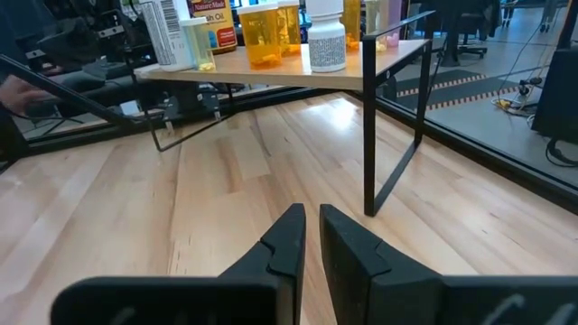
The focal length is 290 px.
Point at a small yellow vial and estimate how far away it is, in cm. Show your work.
Location: (257, 14)
Edges: (244, 39), (278, 33)
Apparent size = sqrt((278 - 244)^2 + (39 - 33)^2) = 35 px
Real size ≈ 3.9 cm
Distance from the camera = focal length * real size / apparent size = 290 * 3.9 / 35 = 32.3 cm
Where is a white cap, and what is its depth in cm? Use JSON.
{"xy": [197, 21], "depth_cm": 36.2}
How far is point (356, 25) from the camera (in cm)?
36.4
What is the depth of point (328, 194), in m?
0.359
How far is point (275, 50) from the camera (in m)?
0.336
